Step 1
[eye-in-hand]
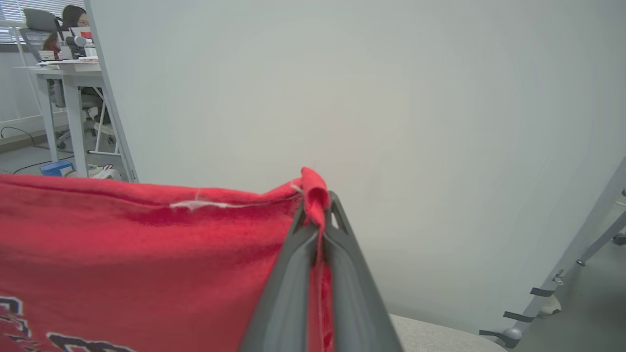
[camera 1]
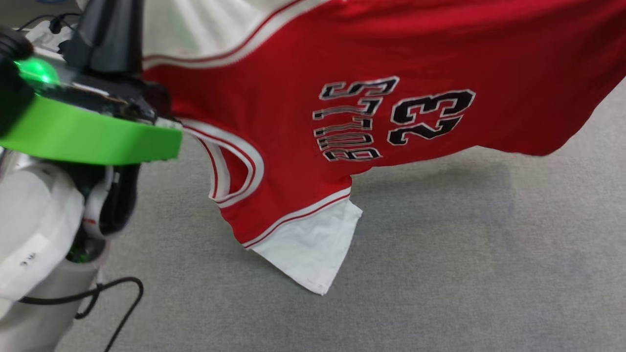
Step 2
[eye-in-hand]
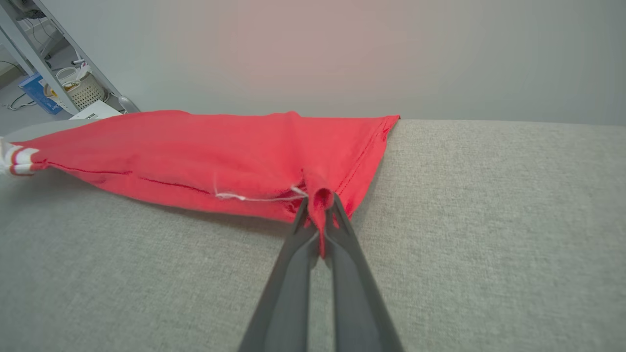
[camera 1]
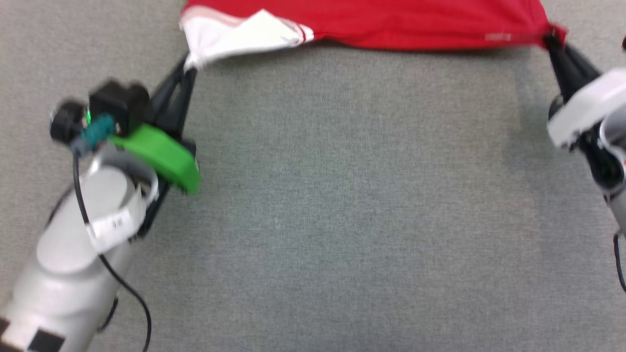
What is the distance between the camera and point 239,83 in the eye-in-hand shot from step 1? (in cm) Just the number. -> 52.0
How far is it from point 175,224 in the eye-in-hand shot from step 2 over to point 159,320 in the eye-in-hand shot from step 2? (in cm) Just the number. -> 6.4
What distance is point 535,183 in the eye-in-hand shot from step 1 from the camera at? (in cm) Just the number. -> 41.4
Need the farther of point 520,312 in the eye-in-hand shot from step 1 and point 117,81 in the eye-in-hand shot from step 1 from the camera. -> point 117,81 in the eye-in-hand shot from step 1
